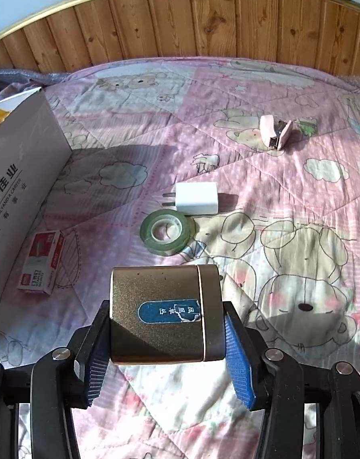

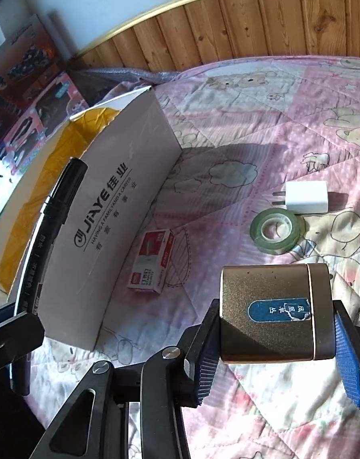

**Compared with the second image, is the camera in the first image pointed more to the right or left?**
right

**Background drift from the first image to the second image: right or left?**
right

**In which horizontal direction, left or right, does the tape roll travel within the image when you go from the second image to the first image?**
left

